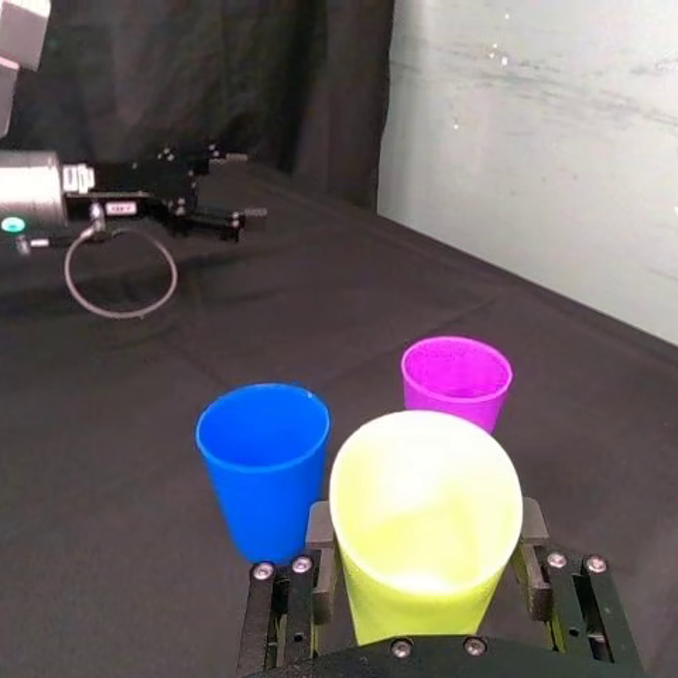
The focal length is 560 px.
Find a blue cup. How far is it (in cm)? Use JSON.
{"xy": [262, 437], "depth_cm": 31.0}
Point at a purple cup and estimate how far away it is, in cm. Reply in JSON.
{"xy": [454, 375], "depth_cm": 36.2}
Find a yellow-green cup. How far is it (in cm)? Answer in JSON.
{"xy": [425, 488], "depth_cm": 18.4}
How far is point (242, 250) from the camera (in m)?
0.64
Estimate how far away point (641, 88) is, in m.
0.71
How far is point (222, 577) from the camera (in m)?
0.29
